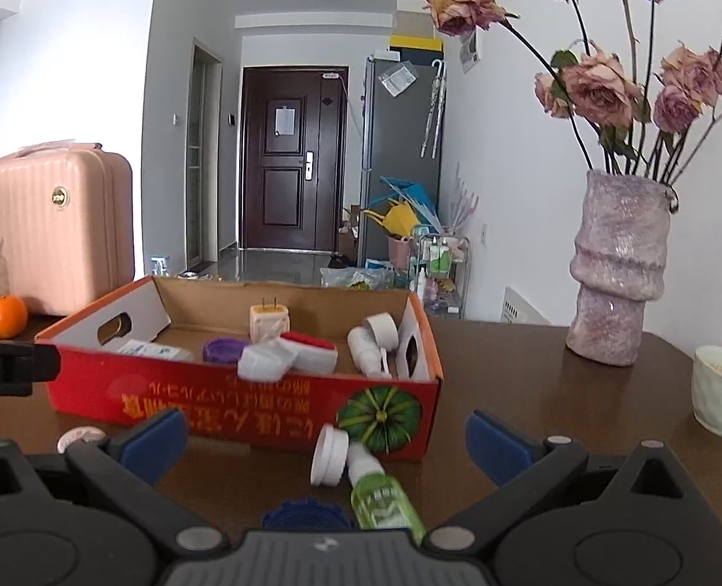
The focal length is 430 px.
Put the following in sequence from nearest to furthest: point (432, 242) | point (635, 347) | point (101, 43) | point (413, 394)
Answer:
point (413, 394), point (635, 347), point (432, 242), point (101, 43)

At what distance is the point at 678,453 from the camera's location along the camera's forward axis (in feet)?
1.012

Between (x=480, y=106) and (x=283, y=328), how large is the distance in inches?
76.10

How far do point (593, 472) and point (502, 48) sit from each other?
1937mm

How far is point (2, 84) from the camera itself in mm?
2236

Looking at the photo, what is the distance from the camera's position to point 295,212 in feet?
15.978

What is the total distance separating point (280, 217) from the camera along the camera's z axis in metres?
4.885

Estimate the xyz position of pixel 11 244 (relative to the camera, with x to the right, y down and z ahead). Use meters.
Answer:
(-0.498, -0.076, 0.467)

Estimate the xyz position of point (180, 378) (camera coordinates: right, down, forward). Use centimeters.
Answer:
(-13.0, 6.1, 28.8)

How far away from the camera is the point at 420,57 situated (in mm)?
2865

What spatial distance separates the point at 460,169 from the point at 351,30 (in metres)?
2.844

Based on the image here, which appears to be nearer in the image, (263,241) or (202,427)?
(202,427)

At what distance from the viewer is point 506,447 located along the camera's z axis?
0.108 metres

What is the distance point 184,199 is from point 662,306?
352.7 cm

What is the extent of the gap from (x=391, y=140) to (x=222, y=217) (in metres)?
2.213

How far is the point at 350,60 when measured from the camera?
14.268ft

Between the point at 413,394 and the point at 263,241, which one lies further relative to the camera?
the point at 263,241

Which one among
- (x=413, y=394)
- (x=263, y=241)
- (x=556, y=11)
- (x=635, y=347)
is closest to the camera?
(x=413, y=394)

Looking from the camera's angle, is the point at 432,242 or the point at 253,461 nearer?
the point at 253,461

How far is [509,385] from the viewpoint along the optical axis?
0.446 metres

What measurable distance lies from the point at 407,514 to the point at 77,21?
354.9cm

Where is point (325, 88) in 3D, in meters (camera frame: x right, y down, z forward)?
(-0.372, -2.318, 4.487)

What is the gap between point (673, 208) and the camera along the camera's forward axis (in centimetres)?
43.5
